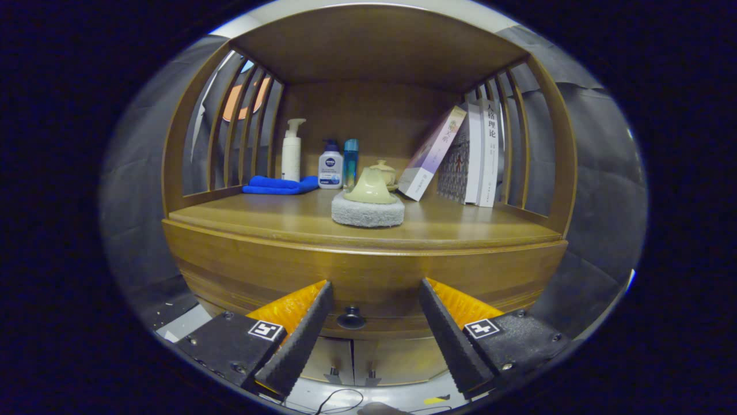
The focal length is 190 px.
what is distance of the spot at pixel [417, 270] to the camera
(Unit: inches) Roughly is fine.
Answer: Maybe 5 inches.
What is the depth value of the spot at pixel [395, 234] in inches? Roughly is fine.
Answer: Depth: 6 inches.
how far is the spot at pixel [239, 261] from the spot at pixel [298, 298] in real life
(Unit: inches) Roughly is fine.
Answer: It comes to 3 inches.
